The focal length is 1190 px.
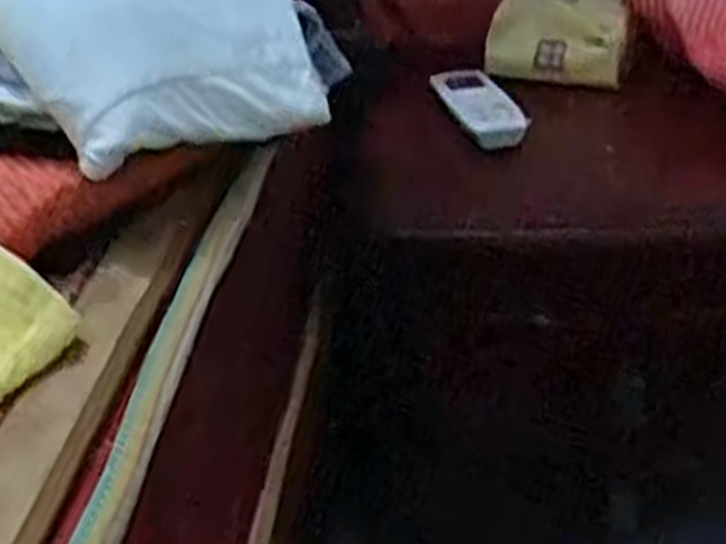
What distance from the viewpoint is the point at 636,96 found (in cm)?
109.3

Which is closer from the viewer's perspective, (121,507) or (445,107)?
(121,507)

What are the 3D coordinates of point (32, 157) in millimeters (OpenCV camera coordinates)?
(-208, -73, 753)

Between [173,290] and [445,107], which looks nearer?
[173,290]

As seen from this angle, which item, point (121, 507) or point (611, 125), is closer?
point (121, 507)

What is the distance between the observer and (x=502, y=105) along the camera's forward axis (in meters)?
1.02

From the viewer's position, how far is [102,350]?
649 mm

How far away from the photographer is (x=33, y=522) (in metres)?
0.54

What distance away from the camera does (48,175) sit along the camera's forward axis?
2.413ft

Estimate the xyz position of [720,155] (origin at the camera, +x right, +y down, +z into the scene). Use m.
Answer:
(0.326, -0.106, 1.069)

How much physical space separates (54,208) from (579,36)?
1.909 ft

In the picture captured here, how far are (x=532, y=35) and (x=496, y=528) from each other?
474 mm

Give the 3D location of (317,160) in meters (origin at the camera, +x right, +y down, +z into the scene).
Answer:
(-0.039, -0.097, 1.021)

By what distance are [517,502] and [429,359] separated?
0.571 ft

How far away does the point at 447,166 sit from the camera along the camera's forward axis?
1023mm

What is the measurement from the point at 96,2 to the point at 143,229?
16.1cm

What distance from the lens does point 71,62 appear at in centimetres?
72.6

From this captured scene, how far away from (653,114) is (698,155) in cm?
5.7

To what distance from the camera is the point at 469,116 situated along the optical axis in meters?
1.04

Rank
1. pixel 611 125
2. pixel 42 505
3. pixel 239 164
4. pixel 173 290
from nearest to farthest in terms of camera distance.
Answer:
pixel 42 505
pixel 173 290
pixel 239 164
pixel 611 125

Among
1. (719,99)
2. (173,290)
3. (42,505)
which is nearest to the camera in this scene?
(42,505)

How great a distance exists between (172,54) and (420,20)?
52.9cm

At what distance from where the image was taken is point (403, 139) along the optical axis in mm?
1031
